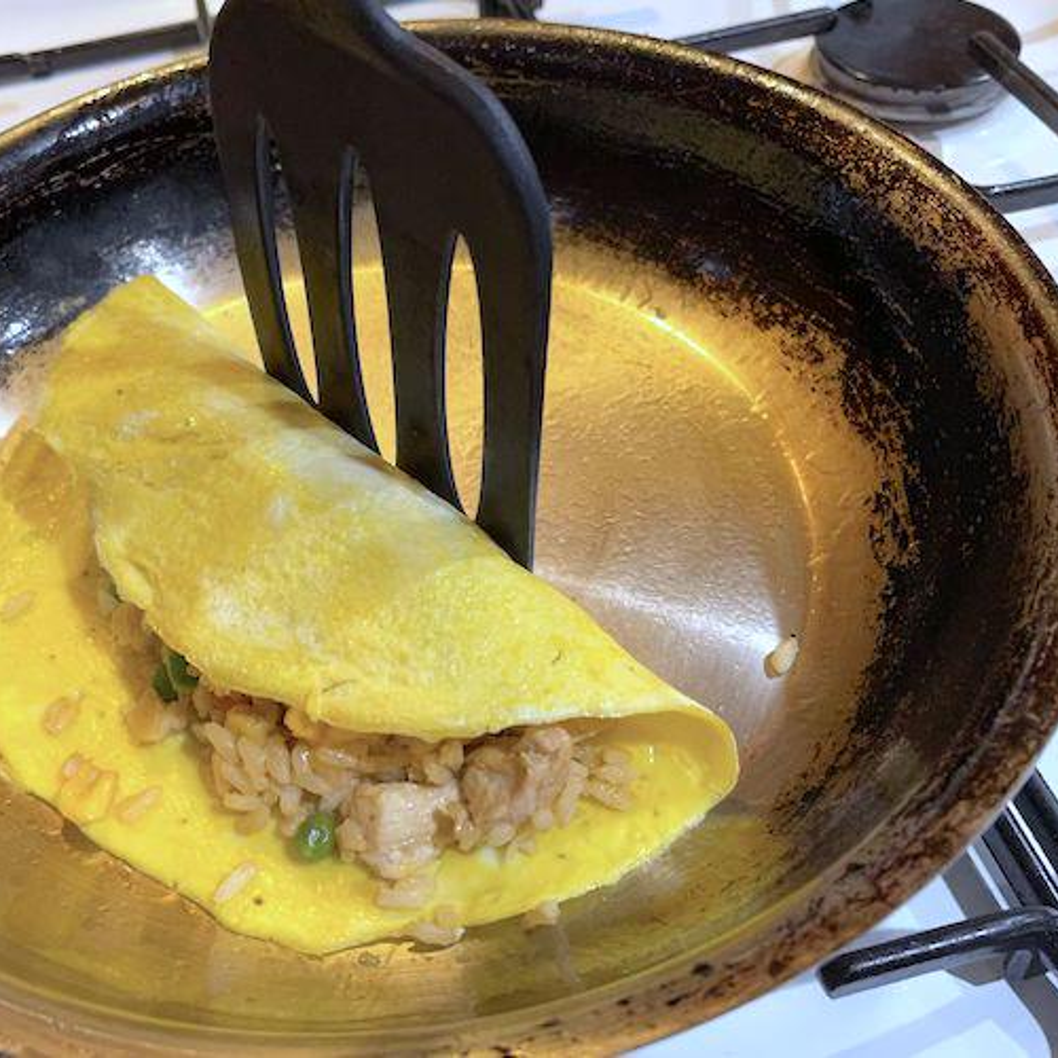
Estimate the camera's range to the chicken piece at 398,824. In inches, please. 13.7
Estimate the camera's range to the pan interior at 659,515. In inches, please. 15.7
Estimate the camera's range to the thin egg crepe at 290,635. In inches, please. 13.8
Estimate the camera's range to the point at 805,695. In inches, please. 14.4
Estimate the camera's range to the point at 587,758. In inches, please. 14.3
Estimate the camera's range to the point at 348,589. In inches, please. 13.9
